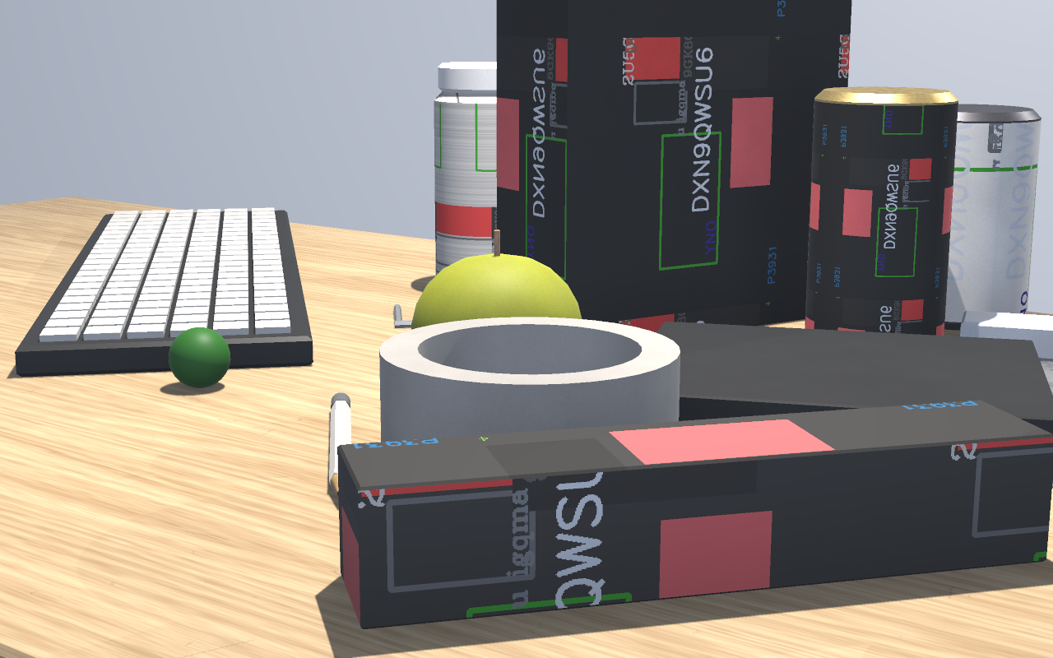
What's the camera's distance to the can seen at (880, 209)?
69.4cm.

Compute the norm of the vector from the hex key seen at (399, 318) to the can seen at (880, 209).
24.8cm.

Depth to the ball seen at (199, 357), please.
64.0cm.

Of the two, the pencil seen at (338, 433) and the hex key seen at (399, 318), which one is farther back?
The hex key.

Measure the ball seen at (199, 357) to point (902, 44), straight line.
285.2cm.

Of the two, point (85, 639) and point (168, 299), which one is farther back?
Point (168, 299).

